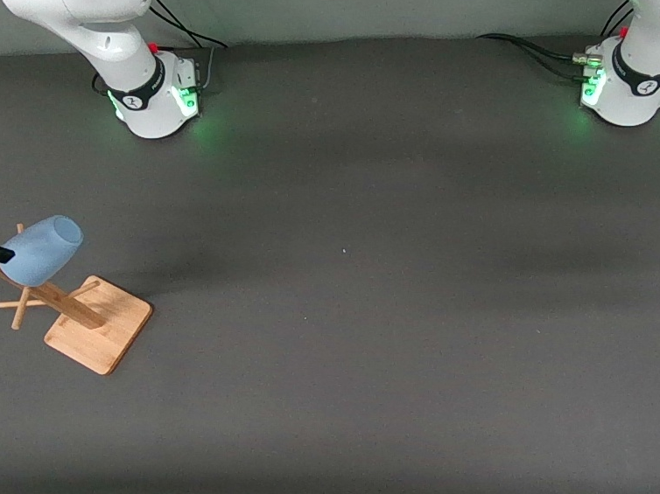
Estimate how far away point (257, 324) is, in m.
1.106
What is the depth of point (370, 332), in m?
1.090
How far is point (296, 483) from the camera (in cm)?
99.9
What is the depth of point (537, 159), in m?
1.206
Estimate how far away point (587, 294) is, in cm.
109.6
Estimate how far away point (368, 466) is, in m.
1.005
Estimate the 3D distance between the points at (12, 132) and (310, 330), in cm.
84.4
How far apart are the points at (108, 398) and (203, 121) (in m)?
0.627
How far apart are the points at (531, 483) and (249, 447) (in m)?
0.499
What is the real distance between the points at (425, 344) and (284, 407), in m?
0.286
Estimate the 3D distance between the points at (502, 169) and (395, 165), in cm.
22.6
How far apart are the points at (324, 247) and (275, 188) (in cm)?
17.9
